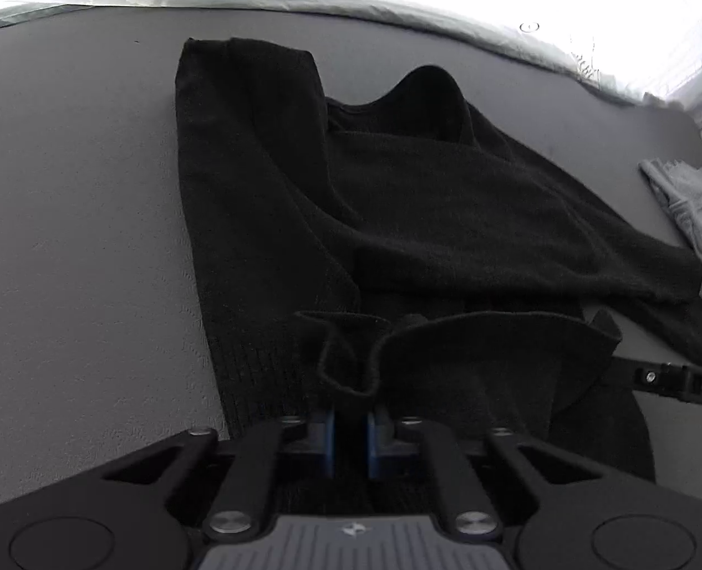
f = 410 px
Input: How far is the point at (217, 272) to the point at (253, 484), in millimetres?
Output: Approx. 138 mm.
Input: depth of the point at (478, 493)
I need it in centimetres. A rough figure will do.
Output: Approx. 7 cm.
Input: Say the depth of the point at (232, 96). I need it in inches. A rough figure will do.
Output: Approx. 9 in.
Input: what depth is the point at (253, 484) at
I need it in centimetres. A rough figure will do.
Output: Approx. 7 cm.
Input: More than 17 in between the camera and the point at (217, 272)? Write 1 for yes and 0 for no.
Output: 0
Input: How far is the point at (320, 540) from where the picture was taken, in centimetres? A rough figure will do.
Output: Approx. 5 cm.
